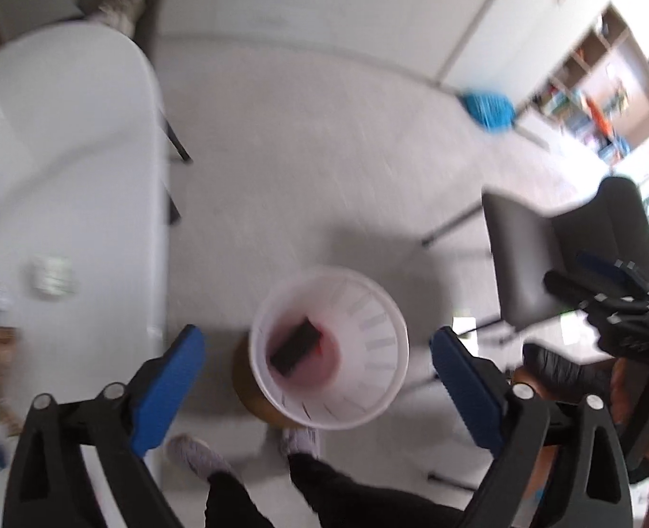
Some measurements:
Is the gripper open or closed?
The gripper is open.
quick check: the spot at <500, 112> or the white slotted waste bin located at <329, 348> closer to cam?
the white slotted waste bin located at <329, 348>
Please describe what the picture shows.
The picture shows a downward view of a pale floor with a white bin holding a dark object, a white table on the left, a dark chair on the right, and parts of people's legs and feet, framed by black and blue gripper jaws.
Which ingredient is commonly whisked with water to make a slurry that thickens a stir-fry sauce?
Cornstarch
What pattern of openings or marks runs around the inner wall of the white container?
A ring of narrow slots
